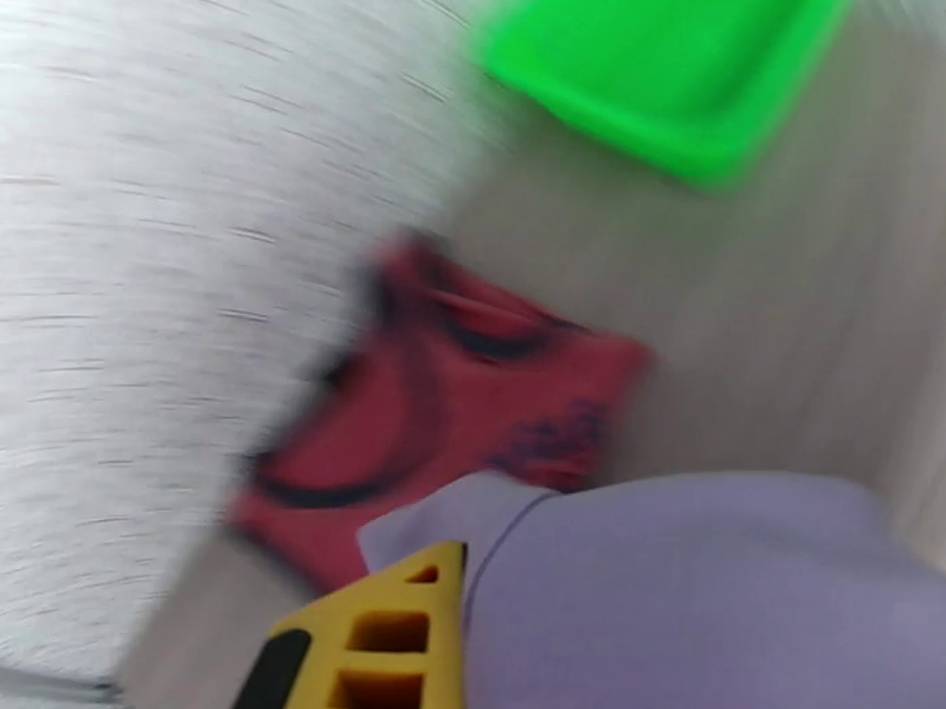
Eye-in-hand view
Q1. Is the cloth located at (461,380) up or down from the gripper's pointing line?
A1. The gripper should go down.

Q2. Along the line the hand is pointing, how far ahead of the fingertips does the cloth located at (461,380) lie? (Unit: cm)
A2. That'd be 28.1 centimeters.

